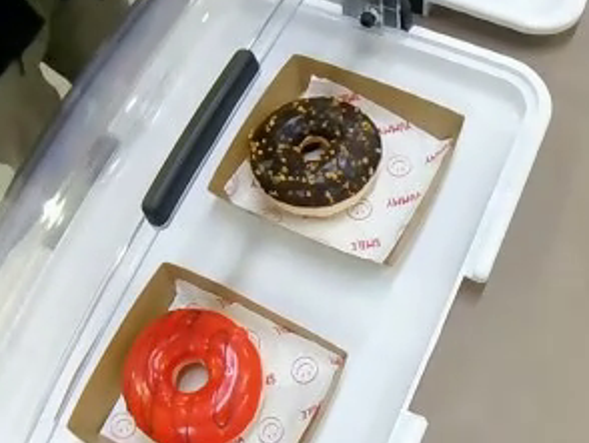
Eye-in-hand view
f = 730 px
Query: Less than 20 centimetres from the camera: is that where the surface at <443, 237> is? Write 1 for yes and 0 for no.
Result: 0
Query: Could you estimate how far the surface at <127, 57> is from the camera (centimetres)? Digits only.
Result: 40.3
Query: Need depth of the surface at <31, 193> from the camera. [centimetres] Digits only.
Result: 37.7
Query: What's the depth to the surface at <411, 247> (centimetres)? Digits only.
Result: 49.5
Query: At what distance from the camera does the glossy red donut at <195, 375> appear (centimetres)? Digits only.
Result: 46.5
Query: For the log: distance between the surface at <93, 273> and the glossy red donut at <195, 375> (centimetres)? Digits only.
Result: 17.0
